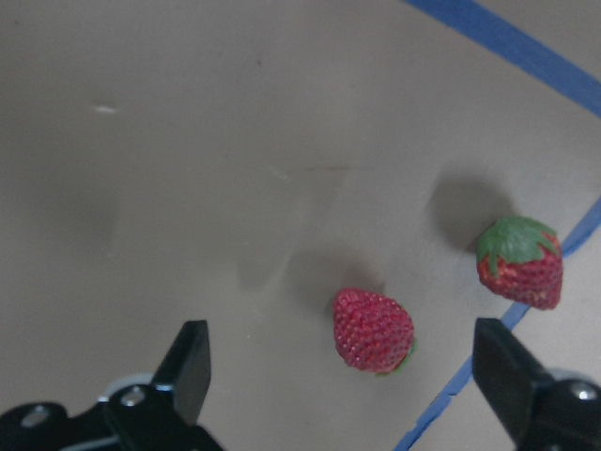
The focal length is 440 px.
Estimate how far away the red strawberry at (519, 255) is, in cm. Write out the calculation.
Actual size ≈ 3.2 cm
Edge pixels: (519, 217), (519, 302)
Apparent size = 302 - 217 = 85 px
Depth = focal length · actual size / apparent size = 440 · 3.2 / 85 = 16.6 cm
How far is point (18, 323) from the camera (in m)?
0.173
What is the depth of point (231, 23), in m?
0.134
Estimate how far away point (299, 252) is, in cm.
17.4
